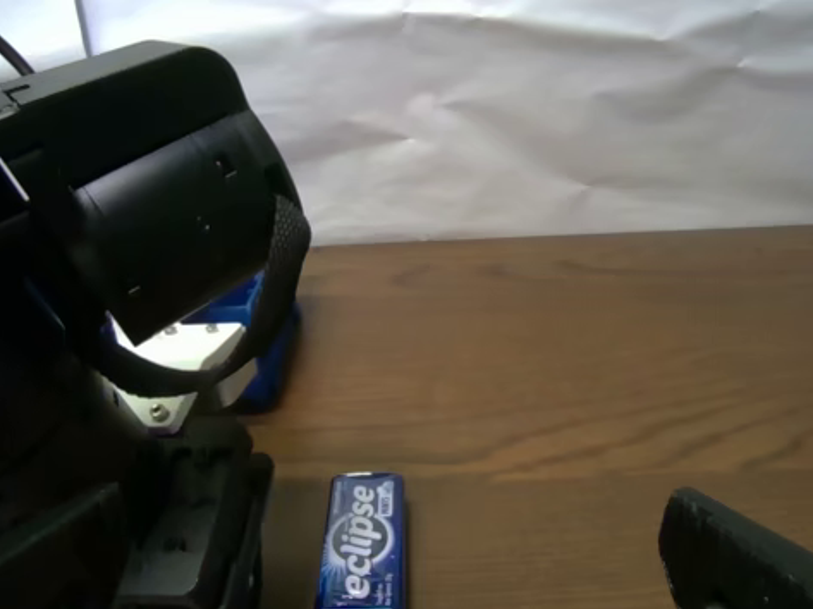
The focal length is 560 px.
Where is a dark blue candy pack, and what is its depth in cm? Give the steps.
Location: (361, 577)
Edge pixels: (323, 546), (404, 546)
Size in pixels = 404 - 323 = 81 px
Real size ≈ 3.7 cm
Depth = focal length · real size / size in pixels = 560 · 3.7 / 81 = 25.6 cm
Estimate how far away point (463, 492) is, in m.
0.314
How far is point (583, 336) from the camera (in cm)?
44.3
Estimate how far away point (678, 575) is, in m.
0.093
